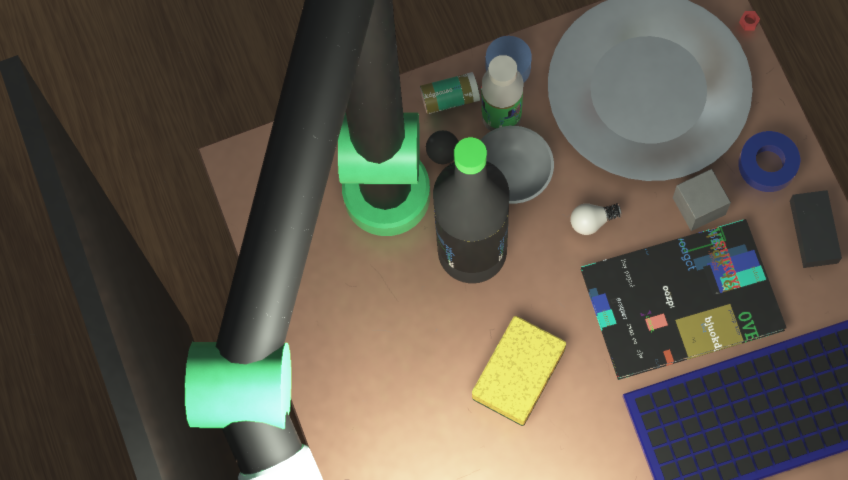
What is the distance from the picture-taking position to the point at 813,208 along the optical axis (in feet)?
6.08

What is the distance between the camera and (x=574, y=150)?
1.91 metres

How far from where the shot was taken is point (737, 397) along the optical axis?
5.896ft

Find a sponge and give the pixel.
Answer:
(518,370)

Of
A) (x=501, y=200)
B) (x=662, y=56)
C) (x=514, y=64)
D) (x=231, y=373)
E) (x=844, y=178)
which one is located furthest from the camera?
(x=844, y=178)

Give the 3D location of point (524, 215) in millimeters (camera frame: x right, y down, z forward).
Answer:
(111, -27, 1885)

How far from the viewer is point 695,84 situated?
1921 mm

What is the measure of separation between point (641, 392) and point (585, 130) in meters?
0.30

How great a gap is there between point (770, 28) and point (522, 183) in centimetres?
90.0

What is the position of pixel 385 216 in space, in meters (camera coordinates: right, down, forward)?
(-0.042, -0.025, 1.853)

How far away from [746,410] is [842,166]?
875 mm

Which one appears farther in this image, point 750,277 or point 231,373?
point 750,277

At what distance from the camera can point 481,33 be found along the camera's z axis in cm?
265.3

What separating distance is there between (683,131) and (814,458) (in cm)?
38.8

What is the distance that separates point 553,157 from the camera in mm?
1904

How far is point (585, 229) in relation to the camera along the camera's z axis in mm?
1850

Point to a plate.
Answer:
[650, 87]

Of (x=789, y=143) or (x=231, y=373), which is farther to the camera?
(x=789, y=143)

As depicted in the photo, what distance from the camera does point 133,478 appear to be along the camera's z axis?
8.061ft
